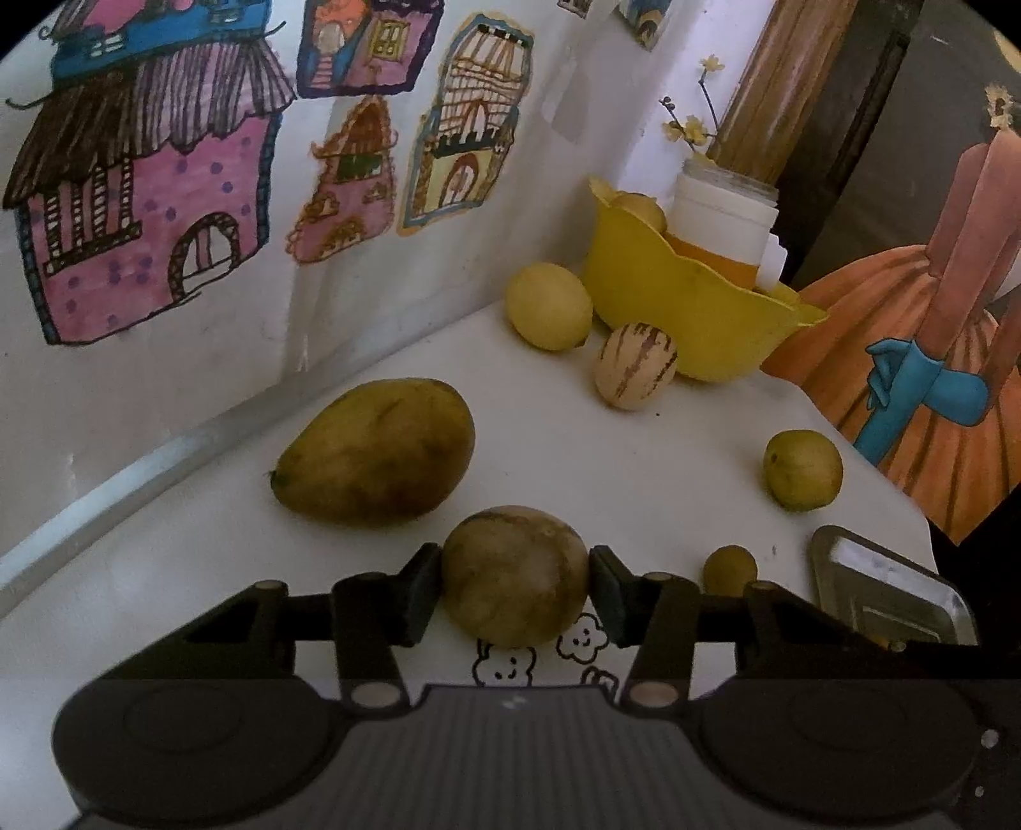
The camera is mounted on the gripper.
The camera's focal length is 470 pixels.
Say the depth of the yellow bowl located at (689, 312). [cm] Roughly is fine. Looks like 29 centimetres.
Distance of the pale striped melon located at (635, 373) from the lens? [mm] 268 millimetres from the camera.
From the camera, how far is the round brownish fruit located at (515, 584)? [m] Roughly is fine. I'd say 0.14 metres.
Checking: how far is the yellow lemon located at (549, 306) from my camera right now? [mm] The depth is 286 millimetres.
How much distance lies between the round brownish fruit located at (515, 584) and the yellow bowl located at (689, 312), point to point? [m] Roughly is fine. 0.24 metres or so.
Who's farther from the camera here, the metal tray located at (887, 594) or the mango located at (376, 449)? It's the metal tray.
